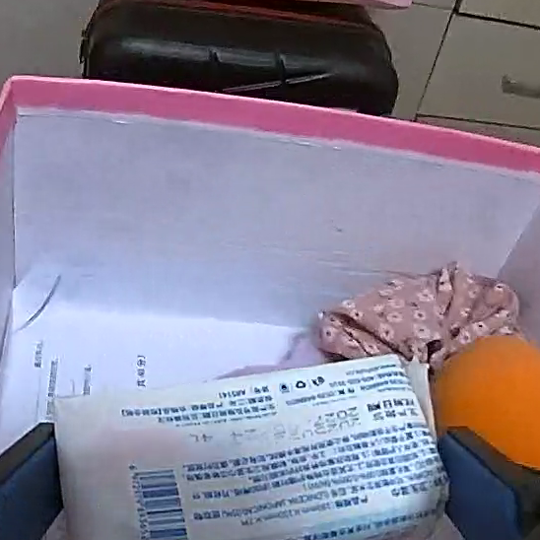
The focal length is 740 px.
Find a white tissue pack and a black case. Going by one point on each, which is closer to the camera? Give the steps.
White tissue pack: pixel (285, 469), depth ≈ 13.7 cm
Black case: pixel (153, 33), depth ≈ 74.6 cm
Compare the depths: 13.7 < 74.6
Closer to the camera: white tissue pack
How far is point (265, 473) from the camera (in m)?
0.136
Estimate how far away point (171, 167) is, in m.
0.246
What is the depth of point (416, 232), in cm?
27.2
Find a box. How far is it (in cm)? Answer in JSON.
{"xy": [137, 234], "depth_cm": 26.6}
